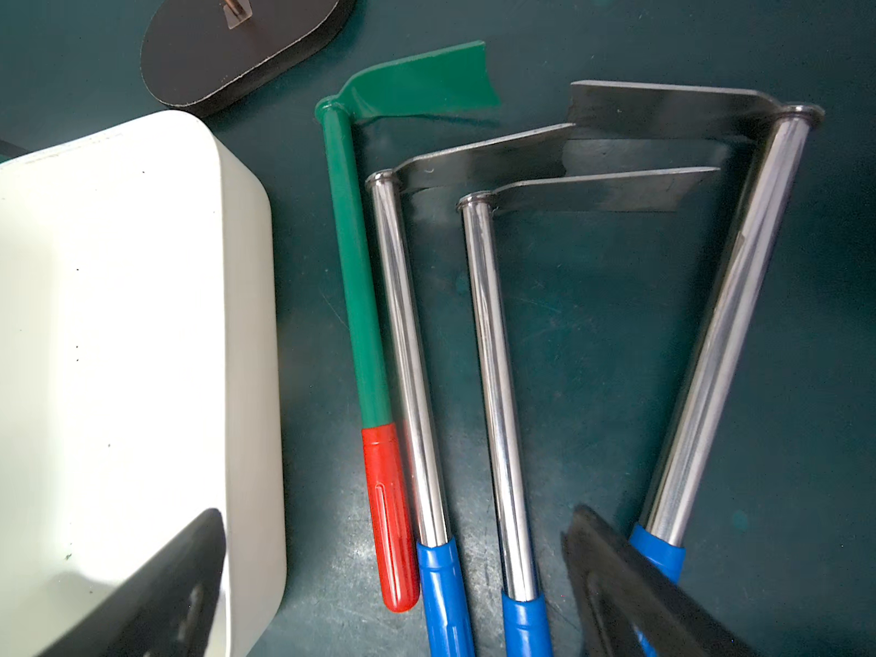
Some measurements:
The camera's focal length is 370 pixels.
**Describe the move, relative to the hand, that would put the fingertips at the blue handle at (450, 635). Reply in plain English.**
The move is 37 mm to the right, 175 mm down and 60 mm forward.

**What advance is still needed to bring the fingertips level with the shaft at (508, 487)? Reply in plain English.**
102 mm along the approach axis.

**Should the hand be moved left or right to match up with the shaft at (508, 487)? Reply in plain English.**
Easy: right.

